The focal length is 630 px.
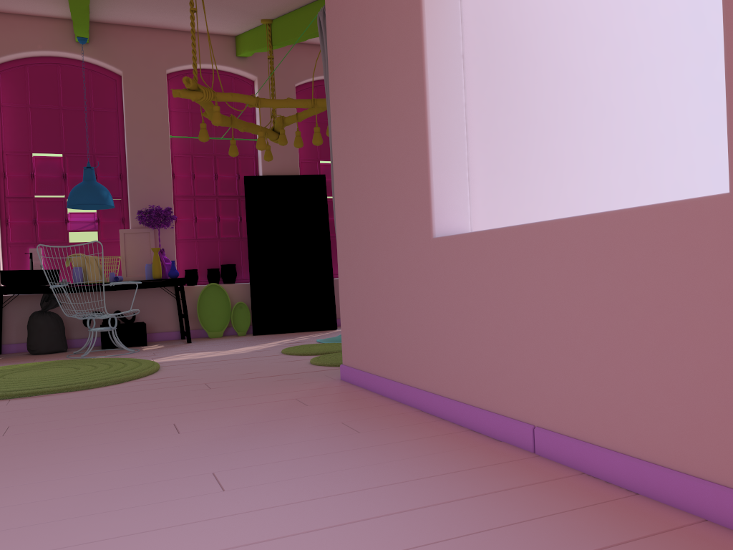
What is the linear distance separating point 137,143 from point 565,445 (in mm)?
7398

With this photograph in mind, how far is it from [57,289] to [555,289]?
6.48 metres

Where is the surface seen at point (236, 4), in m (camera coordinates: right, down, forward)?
(-1.26, -2.69, 6.16)

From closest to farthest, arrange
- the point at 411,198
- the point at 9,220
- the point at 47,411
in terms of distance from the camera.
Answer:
the point at 411,198 < the point at 47,411 < the point at 9,220

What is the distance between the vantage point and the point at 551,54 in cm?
367

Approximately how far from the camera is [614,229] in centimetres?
212

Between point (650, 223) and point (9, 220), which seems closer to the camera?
point (650, 223)

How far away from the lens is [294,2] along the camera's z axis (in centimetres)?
586

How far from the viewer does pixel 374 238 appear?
3.94 m

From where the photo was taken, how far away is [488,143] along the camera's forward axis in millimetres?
3496

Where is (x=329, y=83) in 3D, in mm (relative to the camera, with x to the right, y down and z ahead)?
(-264, -1421, 4537)

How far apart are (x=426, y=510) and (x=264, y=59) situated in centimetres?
811

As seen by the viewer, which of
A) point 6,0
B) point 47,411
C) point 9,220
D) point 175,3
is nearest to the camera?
point 47,411

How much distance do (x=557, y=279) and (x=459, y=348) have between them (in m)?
0.80

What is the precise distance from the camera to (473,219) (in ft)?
11.3

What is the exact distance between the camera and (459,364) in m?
3.08

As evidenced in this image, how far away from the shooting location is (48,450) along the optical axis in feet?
9.76

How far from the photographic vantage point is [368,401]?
3.76m

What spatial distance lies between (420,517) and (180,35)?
814cm

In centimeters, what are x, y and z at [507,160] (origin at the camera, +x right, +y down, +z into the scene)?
(78, -68, 354)

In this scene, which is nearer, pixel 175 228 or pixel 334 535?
pixel 334 535

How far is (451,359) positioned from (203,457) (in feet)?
4.12

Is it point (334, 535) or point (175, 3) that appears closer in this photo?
point (334, 535)
